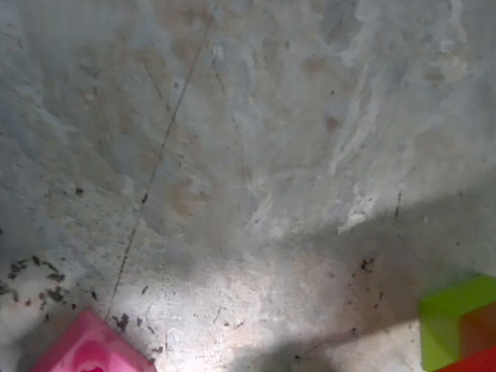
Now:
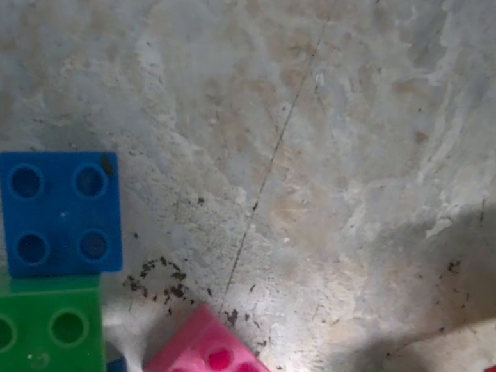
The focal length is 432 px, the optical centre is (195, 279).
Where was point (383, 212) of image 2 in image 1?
[291, 205]
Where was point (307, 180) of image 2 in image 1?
[205, 169]
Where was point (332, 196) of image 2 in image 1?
[234, 187]
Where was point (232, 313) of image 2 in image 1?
[122, 318]
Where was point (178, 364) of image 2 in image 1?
out of view
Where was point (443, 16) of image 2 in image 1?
out of view
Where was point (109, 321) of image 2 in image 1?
out of view
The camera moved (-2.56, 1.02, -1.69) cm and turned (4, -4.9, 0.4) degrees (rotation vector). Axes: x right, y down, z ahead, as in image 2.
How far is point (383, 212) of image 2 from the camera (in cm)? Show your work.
In image 1: (291, 205)
Lens distortion: small
Without the rotation = (291, 205) rotated by (-4, 4.9, -0.4) degrees = (329, 234)
Shift in x = 329 - 383 = -54 px
Pixels from centre = 329 - 195 = 134 px
Depth = (focal length * move right - pixels from centre * move ahead) / shift = (432 * (-2.56) - 134 * (-1.69)) / (-54) = (-1105.92 - (-226.46)) / (-54) = -879.46 / (-54) = 16.3 cm
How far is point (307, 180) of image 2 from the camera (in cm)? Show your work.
In image 1: (205, 169)
Lens distortion: small, but non-square pixels can throw off triangulation
Estimated depth ≈ 15.6 cm
